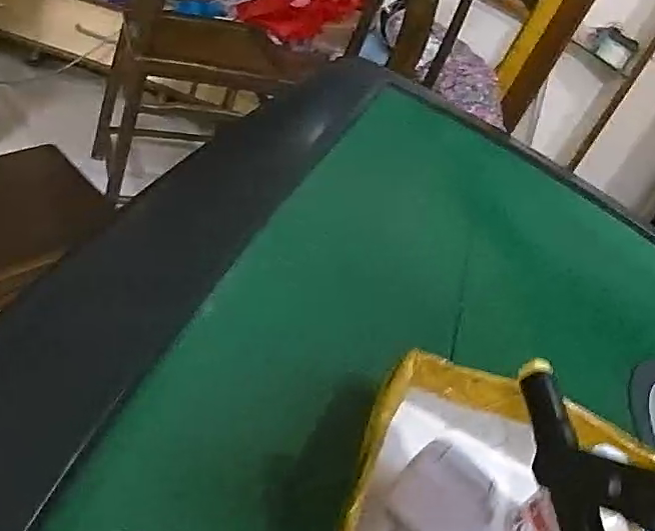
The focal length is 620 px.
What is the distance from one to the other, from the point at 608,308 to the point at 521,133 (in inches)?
75.73

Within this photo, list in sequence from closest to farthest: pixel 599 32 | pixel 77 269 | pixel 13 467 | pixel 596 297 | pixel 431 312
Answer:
pixel 13 467 < pixel 77 269 < pixel 431 312 < pixel 596 297 < pixel 599 32

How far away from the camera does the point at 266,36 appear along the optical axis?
1.664 metres

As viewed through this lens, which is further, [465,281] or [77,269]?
[465,281]

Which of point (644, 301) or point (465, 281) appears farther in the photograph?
point (644, 301)

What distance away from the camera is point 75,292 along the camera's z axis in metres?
0.264

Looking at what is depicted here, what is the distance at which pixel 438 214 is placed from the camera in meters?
0.487

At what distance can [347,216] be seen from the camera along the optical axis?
423mm

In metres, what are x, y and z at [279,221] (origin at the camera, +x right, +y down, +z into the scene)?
(-0.030, -0.028, 0.384)

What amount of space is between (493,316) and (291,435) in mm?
197

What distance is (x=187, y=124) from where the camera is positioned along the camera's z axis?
1.947 metres

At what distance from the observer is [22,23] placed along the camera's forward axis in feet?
6.550

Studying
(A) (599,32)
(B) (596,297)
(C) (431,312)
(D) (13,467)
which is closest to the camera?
(D) (13,467)

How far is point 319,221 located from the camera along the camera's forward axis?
404 mm

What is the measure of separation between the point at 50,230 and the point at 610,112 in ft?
6.326

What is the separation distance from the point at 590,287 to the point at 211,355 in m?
0.369

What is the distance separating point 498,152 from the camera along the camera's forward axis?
27.28 inches

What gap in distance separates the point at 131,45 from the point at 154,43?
0.059 metres

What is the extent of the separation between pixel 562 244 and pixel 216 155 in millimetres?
333

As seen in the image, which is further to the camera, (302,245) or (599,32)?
(599,32)

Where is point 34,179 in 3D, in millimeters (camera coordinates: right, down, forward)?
(-402, -132, 782)

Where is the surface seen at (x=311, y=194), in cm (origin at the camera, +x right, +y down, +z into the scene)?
(-1.1, -5.0, 42.8)

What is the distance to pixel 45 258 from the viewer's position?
0.673 meters
